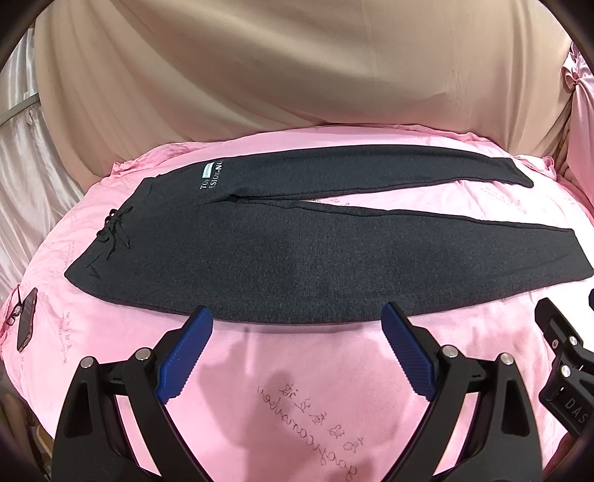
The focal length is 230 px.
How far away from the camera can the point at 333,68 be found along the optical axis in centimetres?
32.4

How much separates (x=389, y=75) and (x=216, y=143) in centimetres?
40.6

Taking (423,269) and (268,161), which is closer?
(423,269)

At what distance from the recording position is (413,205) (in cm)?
27.2

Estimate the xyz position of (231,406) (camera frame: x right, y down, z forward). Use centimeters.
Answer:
(-4.9, 13.4, 14.1)

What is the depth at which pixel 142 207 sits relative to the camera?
0.357m

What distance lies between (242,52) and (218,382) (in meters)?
0.487

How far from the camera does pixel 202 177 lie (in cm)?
38.4

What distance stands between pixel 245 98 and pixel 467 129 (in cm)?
52.2

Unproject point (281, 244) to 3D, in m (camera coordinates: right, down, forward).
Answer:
(-0.013, 0.006, 0.252)

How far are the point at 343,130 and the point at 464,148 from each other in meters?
0.274

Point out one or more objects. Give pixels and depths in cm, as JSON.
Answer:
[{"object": "pink bedsheet", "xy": [297, 408], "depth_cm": 13.8}]

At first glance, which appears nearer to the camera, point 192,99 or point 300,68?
point 300,68

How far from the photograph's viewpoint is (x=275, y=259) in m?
0.240

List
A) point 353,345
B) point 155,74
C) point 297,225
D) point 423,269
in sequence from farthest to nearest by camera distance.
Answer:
point 155,74 > point 297,225 > point 423,269 > point 353,345

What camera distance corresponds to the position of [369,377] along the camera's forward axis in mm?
148

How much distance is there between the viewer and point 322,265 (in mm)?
226

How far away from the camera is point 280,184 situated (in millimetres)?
323
